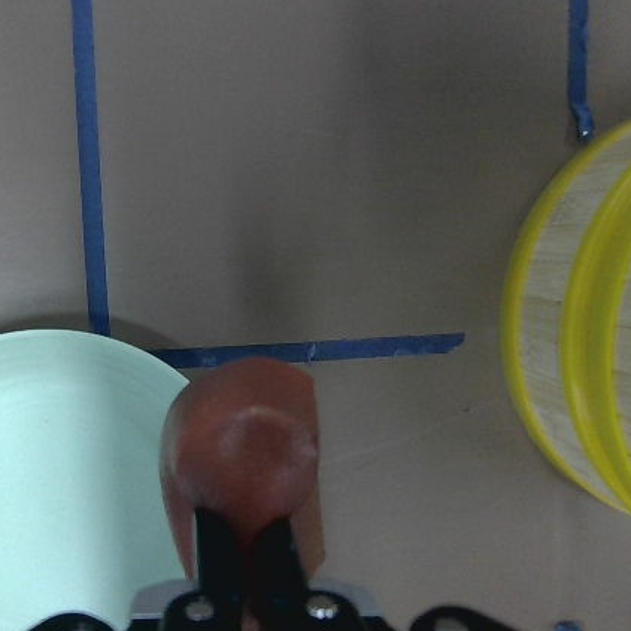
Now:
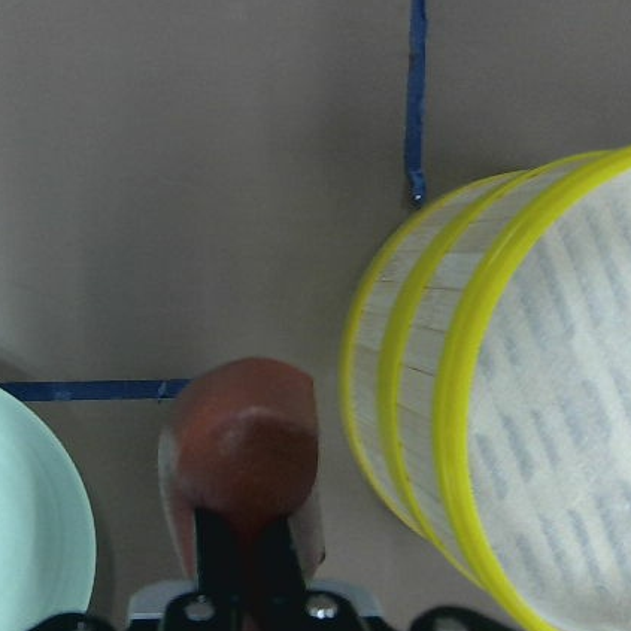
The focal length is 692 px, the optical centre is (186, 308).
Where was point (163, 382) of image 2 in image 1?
[312, 344]
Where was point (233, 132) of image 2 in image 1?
[379, 72]
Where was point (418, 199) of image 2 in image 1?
[585, 135]
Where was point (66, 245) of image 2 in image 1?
[206, 204]
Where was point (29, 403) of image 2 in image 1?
[174, 371]
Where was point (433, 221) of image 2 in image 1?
[613, 156]
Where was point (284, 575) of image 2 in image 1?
on the gripper
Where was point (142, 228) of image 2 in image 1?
[285, 183]
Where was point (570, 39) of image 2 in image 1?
out of view
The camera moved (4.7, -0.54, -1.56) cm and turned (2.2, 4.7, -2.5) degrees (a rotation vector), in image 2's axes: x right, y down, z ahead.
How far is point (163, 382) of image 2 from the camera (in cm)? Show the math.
Match in image 1: (312, 344)
Lens distortion: small
Without the rotation = (312, 344) rotated by (-2.2, -4.7, 2.5) degrees = (252, 374)
Shift in x = 252 - 163 = 89 px
Pixels from centre = 252 - 186 = 66 px
Depth = (focal length * move right - pixels from centre * move ahead) / shift = (692 * 4.7 - 66 * (-1.56)) / 89 = (3252.4 - (-102.96)) / 89 = 3355.36 / 89 = 37.7 cm
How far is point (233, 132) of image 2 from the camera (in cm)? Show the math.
Match in image 1: (379, 72)
Lens distortion: small
Without the rotation = (379, 72) rotated by (-2.2, -4.7, 2.5) degrees = (326, 113)
Shift in x = 326 - 233 = 93 px
Pixels from centre = 326 - 186 = 140 px
Depth = (focal length * move right - pixels from centre * move ahead) / shift = (692 * 4.7 - 140 * (-1.56)) / 93 = (3252.4 - (-218.4)) / 93 = 3470.8 / 93 = 37.3 cm
